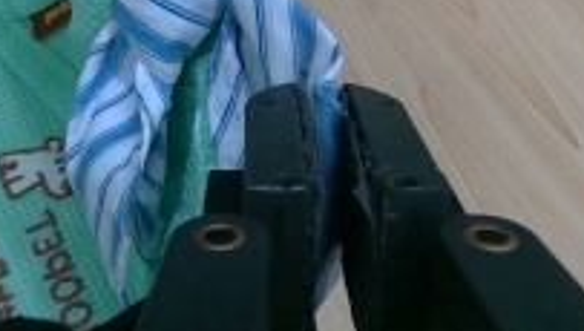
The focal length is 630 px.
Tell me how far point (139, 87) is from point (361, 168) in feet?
0.12

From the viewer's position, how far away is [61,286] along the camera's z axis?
0.596 feet

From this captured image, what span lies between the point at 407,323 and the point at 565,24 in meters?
0.26

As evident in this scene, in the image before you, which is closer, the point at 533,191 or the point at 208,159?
the point at 208,159

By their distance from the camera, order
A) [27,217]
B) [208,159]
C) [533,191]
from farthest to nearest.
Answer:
[533,191] → [27,217] → [208,159]

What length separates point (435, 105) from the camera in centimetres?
25.6

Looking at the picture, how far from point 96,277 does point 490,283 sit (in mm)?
146

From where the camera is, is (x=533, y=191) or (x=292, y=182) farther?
(x=533, y=191)

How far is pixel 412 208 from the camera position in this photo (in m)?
0.07

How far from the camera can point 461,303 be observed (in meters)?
0.06

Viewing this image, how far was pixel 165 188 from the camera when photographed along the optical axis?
0.331ft

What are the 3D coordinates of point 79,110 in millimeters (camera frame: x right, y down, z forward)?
(-35, -9, 100)

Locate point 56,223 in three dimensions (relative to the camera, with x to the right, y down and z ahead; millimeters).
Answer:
(-70, 17, 186)

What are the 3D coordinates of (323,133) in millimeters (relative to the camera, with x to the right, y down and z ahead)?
(4, -5, 88)

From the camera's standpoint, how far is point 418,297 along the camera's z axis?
0.251 feet

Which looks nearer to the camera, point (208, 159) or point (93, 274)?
point (208, 159)

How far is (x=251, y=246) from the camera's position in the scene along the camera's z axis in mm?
65

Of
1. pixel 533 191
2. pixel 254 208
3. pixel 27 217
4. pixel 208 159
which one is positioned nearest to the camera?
pixel 254 208

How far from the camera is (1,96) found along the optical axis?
0.638 ft

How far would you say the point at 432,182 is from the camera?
73 mm

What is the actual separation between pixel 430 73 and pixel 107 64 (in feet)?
0.60

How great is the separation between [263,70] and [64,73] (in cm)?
13.1

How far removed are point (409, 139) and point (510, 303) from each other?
28mm
